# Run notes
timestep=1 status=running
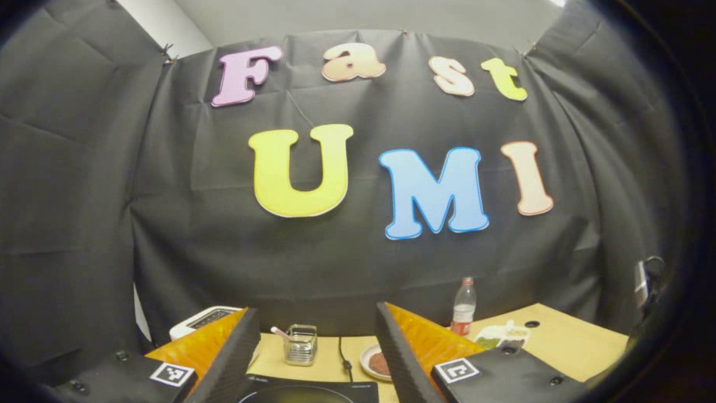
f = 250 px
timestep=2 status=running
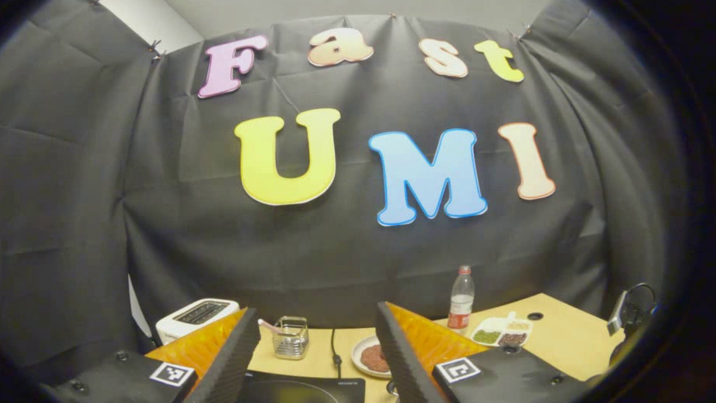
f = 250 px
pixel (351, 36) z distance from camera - 82.1 cm.
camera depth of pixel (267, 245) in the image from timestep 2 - 70.1 cm.
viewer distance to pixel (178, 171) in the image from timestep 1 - 72.2 cm.
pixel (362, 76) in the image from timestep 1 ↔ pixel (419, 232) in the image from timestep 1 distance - 69.0 cm.
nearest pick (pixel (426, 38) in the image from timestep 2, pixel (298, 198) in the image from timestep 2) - Pixel (298, 198) in the image from timestep 2.
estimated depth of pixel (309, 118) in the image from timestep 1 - 80.8 cm.
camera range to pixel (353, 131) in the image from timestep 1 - 80.2 cm.
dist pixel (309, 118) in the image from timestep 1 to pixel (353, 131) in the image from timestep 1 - 16.3 cm.
